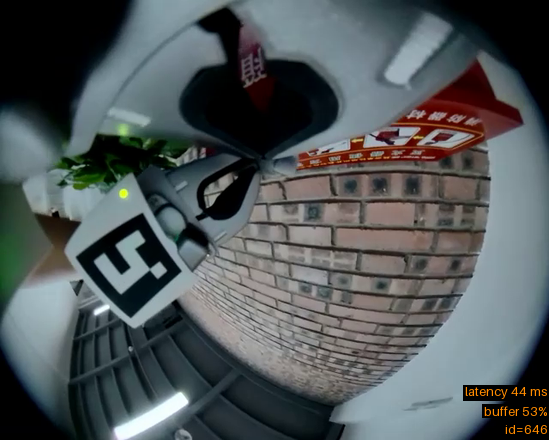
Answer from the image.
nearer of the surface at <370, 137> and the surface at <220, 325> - the surface at <370, 137>
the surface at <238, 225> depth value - 148 millimeters
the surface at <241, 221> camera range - 150 millimeters
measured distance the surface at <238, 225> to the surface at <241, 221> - 6 millimeters
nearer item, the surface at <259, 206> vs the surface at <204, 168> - the surface at <204, 168>
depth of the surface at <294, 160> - 135 millimeters
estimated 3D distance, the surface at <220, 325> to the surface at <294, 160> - 1374 millimeters
